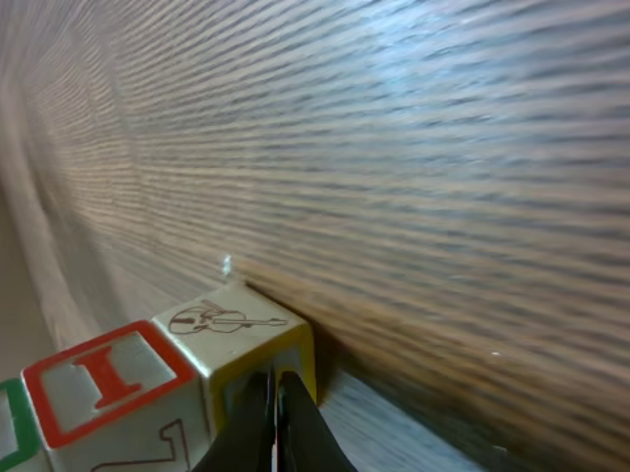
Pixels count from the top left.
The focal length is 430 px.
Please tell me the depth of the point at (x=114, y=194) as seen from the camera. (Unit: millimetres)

Approx. 195 mm

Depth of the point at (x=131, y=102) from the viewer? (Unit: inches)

Approx. 5.9 in

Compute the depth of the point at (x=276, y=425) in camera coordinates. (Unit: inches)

Approx. 3.4 in

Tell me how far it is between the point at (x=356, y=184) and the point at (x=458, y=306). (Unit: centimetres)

Approx. 2.8 cm

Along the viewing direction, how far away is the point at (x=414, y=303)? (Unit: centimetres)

Approx. 7.9 cm

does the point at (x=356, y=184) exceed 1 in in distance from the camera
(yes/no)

Yes

